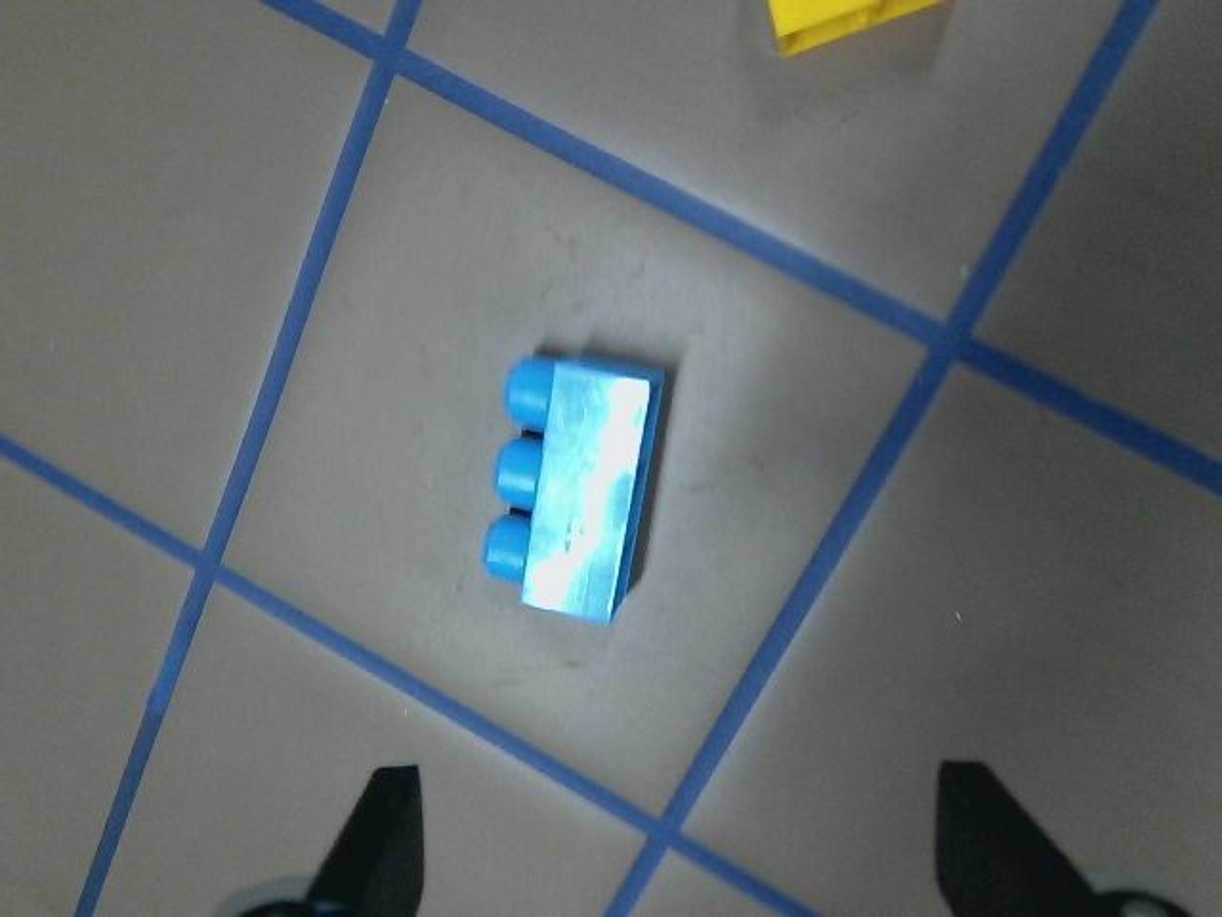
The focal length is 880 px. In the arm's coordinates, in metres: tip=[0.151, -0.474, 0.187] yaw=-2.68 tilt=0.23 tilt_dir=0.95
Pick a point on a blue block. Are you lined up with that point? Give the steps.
Blue block: pixel (575, 472)
Spot straight below the gripper: (748, 505)
Error right in the picture ~ -0.061 m
Error up in the picture ~ 0.019 m
Picture right, in the arm's axes = (cos(yaw), sin(yaw)) = (cos(-2.68), sin(-2.68)) = (-0.895, -0.445)
Picture up, in the arm's axes = (-sin(yaw), cos(yaw)) = (0.445, -0.895)
Move = error right * picture right + error up * picture up = -0.061 * (-0.895, -0.445) + 0.019 * (0.445, -0.895) = (0.063, 0.010) m
Goal = tip + move = (0.151, -0.474) + (0.063, 0.010) = (0.214, -0.464) m
Length of the move = sqrt(0.063**2 + 0.010**2) = 0.064 m
Lined up (within 0.02 m)? 0.064 >= 0.02, so no
